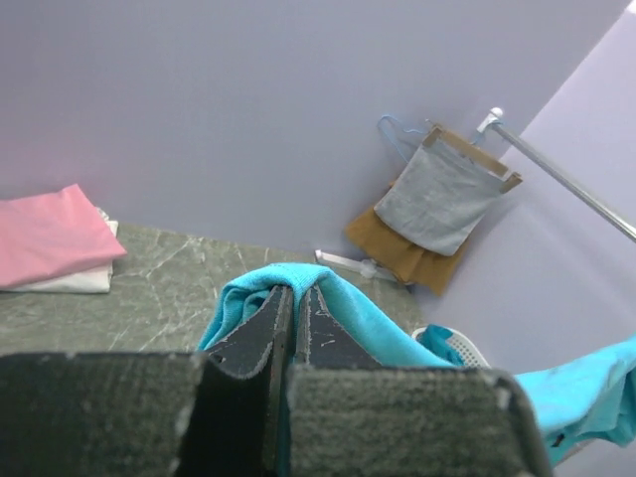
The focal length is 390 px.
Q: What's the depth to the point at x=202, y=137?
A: 81.3 cm.
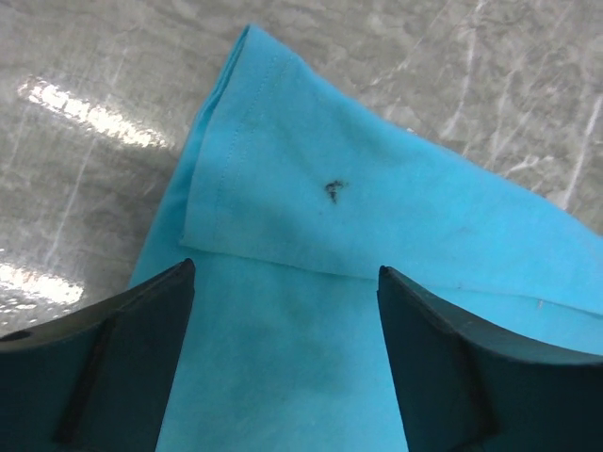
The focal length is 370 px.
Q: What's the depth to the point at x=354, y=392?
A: 21.0 cm.
